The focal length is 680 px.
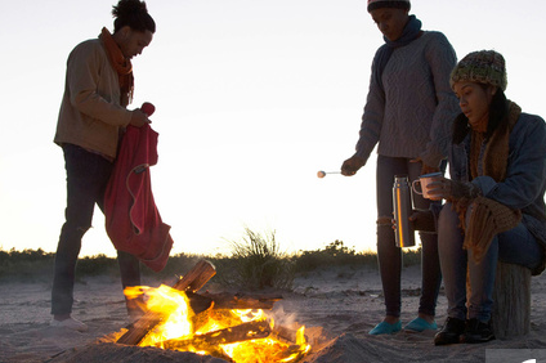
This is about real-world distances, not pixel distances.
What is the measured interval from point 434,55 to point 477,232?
1.25 metres

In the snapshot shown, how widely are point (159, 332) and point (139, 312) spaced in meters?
0.74

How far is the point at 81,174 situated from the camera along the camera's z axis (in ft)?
13.9

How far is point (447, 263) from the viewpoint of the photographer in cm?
349

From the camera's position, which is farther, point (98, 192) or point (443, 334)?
point (98, 192)

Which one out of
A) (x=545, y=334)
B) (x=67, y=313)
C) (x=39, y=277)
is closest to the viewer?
(x=545, y=334)

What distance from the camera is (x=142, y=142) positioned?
4346mm

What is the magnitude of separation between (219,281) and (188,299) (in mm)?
4659

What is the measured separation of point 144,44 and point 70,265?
1.52m

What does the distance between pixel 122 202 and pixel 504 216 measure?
2.29m

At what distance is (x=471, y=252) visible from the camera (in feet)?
10.7

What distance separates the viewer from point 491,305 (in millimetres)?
3363

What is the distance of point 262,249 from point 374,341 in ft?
15.5

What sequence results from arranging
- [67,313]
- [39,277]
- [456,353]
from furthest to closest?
1. [39,277]
2. [67,313]
3. [456,353]

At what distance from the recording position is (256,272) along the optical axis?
7.82 metres

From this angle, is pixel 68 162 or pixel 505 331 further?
pixel 68 162

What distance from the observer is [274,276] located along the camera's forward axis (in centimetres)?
789

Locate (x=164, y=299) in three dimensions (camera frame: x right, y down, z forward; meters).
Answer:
(-0.55, 0.59, 3.41)

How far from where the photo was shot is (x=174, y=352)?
117 inches

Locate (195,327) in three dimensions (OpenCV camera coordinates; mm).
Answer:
(-400, 751, 3478)

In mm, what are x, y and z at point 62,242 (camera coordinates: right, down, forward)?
(-1299, 378, 4206)

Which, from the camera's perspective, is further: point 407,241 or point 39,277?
point 39,277
